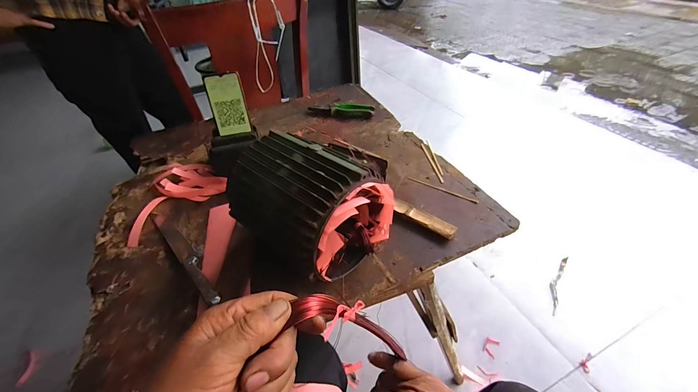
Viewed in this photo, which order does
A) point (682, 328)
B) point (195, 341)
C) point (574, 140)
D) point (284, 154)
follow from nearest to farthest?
point (195, 341) → point (284, 154) → point (682, 328) → point (574, 140)

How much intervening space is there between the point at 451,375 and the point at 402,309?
0.232 metres

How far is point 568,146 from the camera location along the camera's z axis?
6.388 feet

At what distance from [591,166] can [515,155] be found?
41.6cm

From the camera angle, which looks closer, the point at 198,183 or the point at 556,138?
the point at 198,183

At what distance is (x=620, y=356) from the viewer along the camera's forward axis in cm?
100.9

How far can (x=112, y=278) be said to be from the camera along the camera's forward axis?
0.528m

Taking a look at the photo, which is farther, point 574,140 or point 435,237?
point 574,140

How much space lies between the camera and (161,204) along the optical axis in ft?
2.159

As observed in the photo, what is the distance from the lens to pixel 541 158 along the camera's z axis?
1919 millimetres

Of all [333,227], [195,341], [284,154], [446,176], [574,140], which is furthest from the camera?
[574,140]

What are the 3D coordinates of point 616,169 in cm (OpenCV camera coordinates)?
(157.4, -15.4, 181.6)

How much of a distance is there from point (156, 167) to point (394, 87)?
218.6 cm

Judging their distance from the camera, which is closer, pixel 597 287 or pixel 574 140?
pixel 597 287

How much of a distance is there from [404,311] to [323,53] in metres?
1.209

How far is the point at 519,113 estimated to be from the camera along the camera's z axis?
2.364 meters

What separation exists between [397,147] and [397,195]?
180mm

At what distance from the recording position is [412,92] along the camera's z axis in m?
2.528

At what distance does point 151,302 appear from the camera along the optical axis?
498mm

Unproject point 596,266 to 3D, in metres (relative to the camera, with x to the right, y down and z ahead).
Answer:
(0.971, 0.278, 1.207)

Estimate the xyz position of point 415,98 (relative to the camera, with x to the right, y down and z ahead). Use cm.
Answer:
(52.0, -76.5, 241.2)

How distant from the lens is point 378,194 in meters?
0.455

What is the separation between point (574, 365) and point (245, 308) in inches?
43.79
